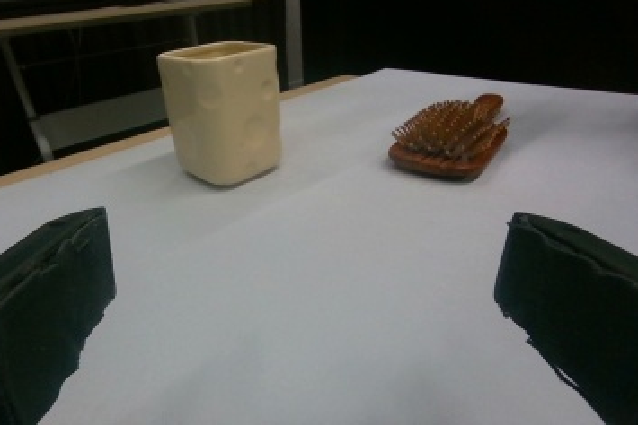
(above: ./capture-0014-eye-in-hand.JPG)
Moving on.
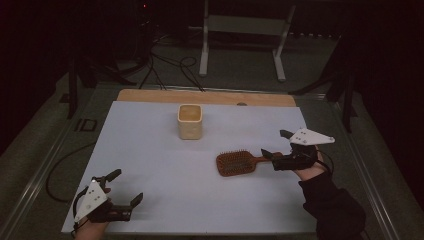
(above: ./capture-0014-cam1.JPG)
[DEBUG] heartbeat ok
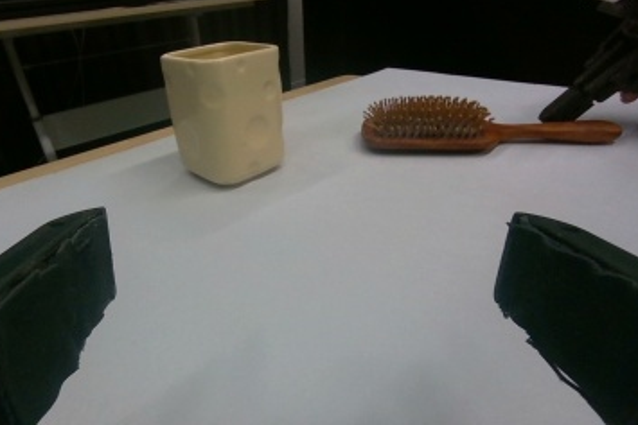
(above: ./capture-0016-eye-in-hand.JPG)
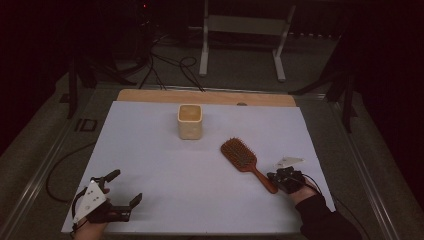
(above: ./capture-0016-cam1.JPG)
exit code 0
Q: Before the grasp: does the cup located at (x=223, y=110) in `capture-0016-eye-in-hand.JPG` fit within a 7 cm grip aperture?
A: No.
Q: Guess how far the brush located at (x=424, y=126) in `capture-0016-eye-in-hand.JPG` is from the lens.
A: The brush located at (x=424, y=126) in `capture-0016-eye-in-hand.JPG` sits 37.3 cm from the camera.
